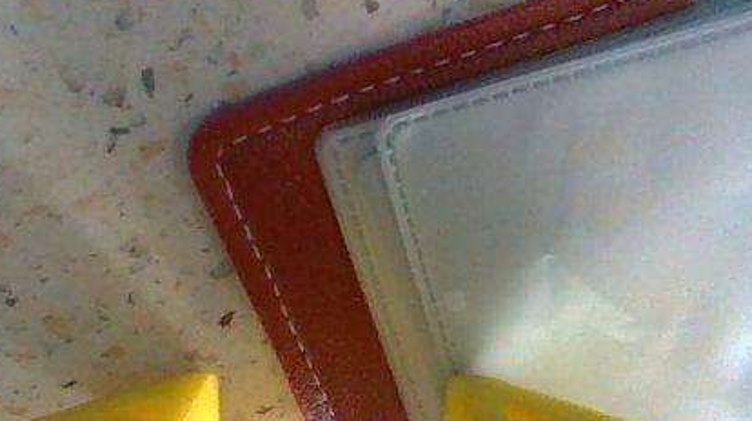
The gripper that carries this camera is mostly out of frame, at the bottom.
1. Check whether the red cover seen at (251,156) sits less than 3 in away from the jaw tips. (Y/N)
Y
